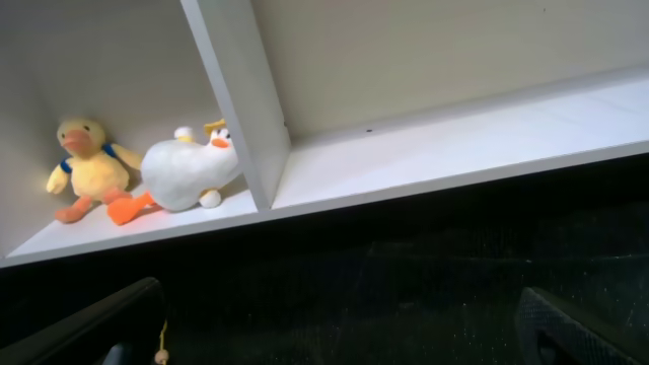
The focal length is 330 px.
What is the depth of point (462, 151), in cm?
33.8
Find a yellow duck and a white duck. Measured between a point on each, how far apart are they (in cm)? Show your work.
Yellow duck: pixel (87, 166), depth ≈ 41.8 cm
White duck: pixel (188, 173), depth ≈ 33.4 cm
Gap across the image ≈ 16.3 cm
Depth gap = 41.8 - 33.4 = 8.4 cm
Straight-line distance = √(gap across the image² + depth gap²) = √(16.3² + 8.4²) = 18.3 cm
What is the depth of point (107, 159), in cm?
43.3
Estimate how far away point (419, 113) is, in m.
0.479
